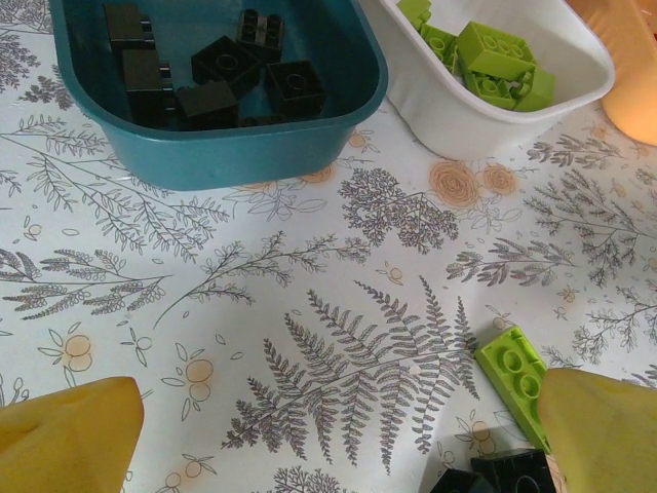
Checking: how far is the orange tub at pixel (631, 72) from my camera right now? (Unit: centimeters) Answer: ~34.3 cm
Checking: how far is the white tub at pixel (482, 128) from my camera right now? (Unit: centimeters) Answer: ~25.5 cm
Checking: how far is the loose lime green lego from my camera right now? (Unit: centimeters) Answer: ~23.2 cm
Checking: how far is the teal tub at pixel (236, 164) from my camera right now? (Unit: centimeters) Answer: ~21.0 cm
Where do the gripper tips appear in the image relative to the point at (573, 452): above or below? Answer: above
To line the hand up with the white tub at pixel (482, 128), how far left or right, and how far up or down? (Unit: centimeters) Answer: right by 9.4 cm, up by 2.9 cm
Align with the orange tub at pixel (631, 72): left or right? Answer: right
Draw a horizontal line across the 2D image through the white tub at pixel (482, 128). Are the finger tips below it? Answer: yes
